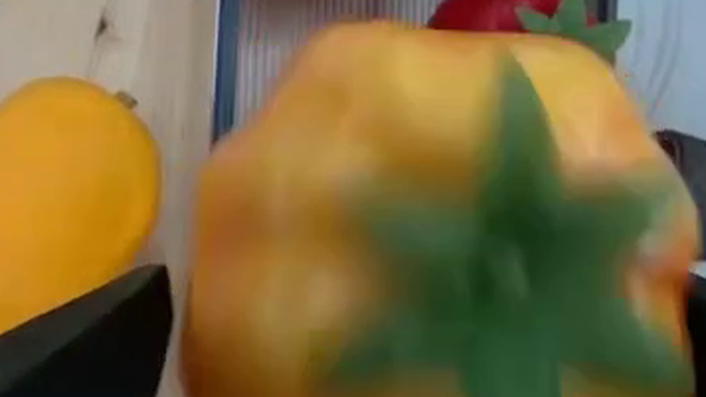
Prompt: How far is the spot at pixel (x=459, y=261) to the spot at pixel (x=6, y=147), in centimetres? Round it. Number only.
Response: 12

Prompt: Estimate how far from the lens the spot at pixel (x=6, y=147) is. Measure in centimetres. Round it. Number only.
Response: 15

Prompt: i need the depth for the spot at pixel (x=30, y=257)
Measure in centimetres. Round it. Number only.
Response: 15

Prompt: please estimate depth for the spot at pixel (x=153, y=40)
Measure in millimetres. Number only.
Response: 214

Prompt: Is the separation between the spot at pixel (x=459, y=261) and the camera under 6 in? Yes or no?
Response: yes

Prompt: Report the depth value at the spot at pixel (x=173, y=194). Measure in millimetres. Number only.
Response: 212

